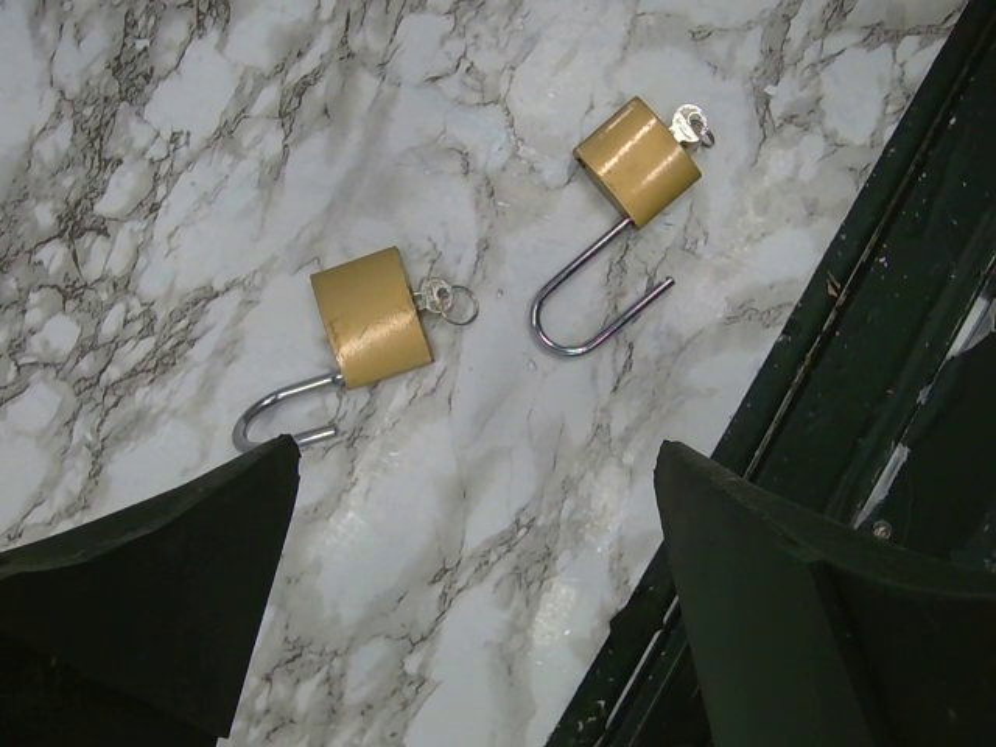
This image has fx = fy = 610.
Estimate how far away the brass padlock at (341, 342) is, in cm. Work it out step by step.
Real size ≈ 6.3 cm
Endpoints: (311, 280), (362, 385)
Apparent size = √((362 - 311)² + (385 - 280)²) = 117 px
Depth = focal length · real size / apparent size = 610 · 6.3 / 117 = 32.8 cm
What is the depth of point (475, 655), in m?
0.348
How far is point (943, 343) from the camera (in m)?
0.344
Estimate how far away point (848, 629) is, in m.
0.069
